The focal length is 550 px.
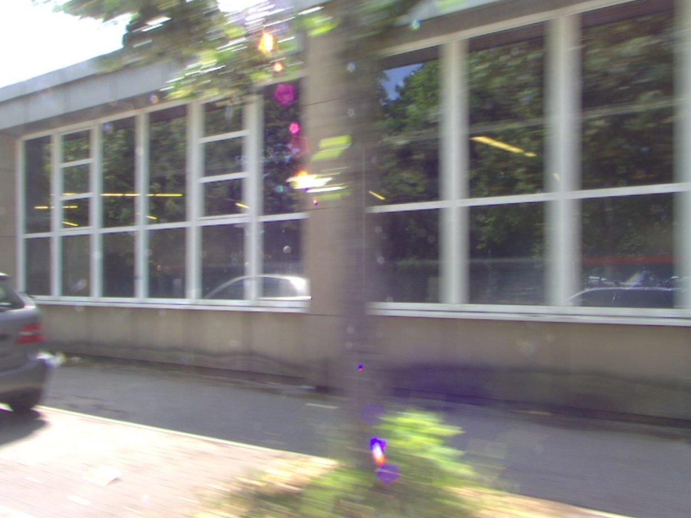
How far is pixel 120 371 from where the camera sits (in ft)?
27.3

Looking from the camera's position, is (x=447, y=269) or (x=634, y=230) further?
(x=447, y=269)

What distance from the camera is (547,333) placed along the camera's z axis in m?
5.71

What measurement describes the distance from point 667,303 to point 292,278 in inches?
203

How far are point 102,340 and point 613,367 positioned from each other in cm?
776

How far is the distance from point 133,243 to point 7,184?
10.4 feet

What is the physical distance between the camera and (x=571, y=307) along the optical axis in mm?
5773

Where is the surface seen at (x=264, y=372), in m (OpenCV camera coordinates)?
(-1.13, 1.51, 7.55)

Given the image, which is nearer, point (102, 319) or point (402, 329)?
point (402, 329)

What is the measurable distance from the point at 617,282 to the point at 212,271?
5.72 metres

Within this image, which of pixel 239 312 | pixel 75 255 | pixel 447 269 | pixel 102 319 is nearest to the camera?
pixel 447 269

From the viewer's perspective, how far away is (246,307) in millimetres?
7765

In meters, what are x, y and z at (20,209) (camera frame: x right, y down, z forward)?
(-6.40, -0.93, 10.75)

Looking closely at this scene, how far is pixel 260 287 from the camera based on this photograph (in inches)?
306

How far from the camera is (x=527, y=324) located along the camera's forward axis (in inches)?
230

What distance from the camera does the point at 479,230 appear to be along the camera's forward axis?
6.27 metres

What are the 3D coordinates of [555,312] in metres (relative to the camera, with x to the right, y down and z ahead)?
(2.21, 0.55, 5.87)

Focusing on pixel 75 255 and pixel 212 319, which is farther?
pixel 75 255

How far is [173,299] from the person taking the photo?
8.66 m

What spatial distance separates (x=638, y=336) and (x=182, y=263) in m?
7.64

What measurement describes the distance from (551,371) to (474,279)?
74.8 inches

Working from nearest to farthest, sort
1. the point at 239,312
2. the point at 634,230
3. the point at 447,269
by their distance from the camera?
the point at 634,230, the point at 447,269, the point at 239,312

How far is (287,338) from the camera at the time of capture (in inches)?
289
